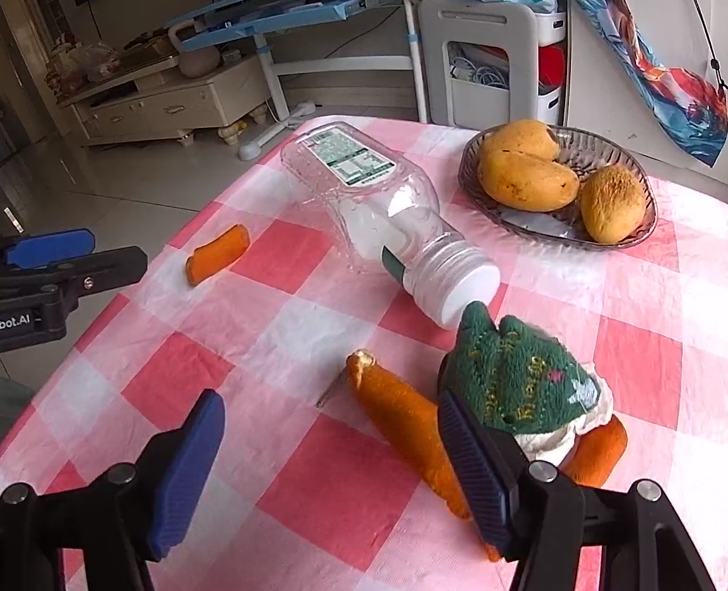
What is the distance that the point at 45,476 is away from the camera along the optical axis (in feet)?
0.512

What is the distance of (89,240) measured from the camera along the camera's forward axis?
0.642 ft

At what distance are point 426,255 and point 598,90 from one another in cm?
102.4

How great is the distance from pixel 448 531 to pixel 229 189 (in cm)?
30.2

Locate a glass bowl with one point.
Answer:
(559,229)

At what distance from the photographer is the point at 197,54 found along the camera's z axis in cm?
116.4

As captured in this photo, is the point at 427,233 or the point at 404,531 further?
the point at 427,233

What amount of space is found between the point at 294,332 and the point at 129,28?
2.377m

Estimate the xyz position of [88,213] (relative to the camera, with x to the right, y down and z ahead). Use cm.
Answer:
(-117.8, -36.1, 134.8)

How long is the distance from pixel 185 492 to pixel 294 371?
0.393 ft

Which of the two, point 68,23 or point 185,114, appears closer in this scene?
point 185,114

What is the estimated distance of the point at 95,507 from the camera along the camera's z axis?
5.6 cm

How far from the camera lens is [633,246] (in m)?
0.212

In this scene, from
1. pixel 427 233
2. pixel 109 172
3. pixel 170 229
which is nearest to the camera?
pixel 427 233

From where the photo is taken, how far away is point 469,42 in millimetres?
855

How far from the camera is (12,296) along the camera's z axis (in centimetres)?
9.3

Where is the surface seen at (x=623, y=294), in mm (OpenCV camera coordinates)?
(153, -1, 191)

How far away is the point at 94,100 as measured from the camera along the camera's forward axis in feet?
5.395
